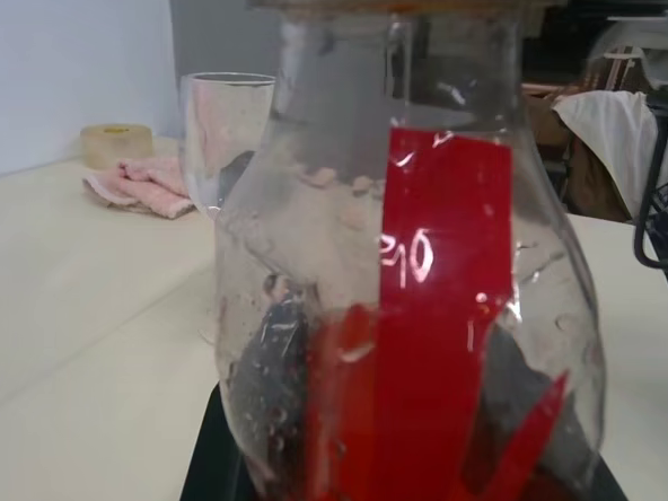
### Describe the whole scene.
A clear, rounded container fills the middle of the view, with bright red and dark shapes showing in or through it. Behind it on a pale tabletop are a clear glass, a pink cloth and a roll of tape. The background on the right is darker and cluttered, with a white cloth hanging there.

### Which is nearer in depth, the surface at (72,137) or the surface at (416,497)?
surface at (416,497)

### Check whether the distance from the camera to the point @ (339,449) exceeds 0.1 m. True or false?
false

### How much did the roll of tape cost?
I can't tell the tape's price from the photo.

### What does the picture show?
It shows a close-up of a clear, rounded container with red showing in it, on a pale table with a glass, a pink cloth and a roll of tape behind.

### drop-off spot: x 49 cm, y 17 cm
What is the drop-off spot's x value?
The drop-off spot's x value is 49 cm.

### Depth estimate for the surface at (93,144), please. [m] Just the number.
0.613

